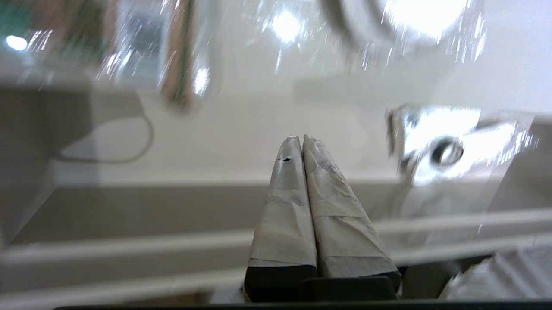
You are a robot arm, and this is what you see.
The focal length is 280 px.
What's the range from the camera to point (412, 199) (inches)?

That's 23.7 inches.

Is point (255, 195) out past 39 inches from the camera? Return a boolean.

false

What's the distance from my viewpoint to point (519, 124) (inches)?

Point (519, 124) sits about 27.1 inches away.

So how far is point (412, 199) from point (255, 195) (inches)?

Looks like 13.3 inches.

